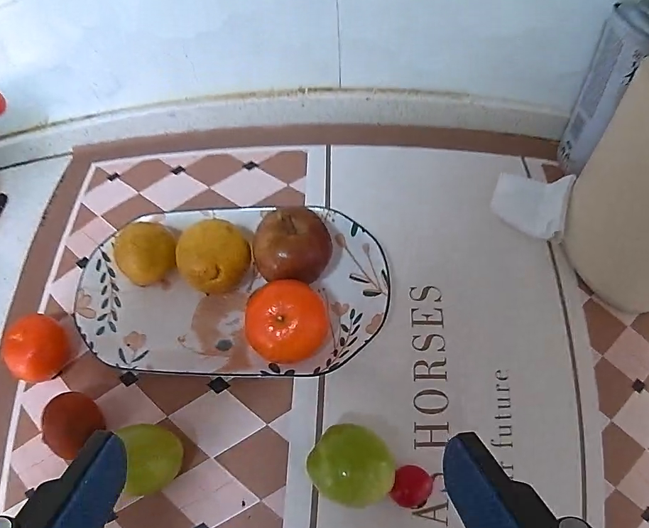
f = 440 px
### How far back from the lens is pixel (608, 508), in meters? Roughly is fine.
about 0.27 m

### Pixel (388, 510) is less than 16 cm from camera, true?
no

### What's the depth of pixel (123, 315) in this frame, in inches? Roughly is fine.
about 14 in

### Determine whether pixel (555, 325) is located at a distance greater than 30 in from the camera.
no

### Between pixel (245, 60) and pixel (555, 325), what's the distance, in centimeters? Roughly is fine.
about 40 cm

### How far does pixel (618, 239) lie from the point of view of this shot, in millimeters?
about 320 mm

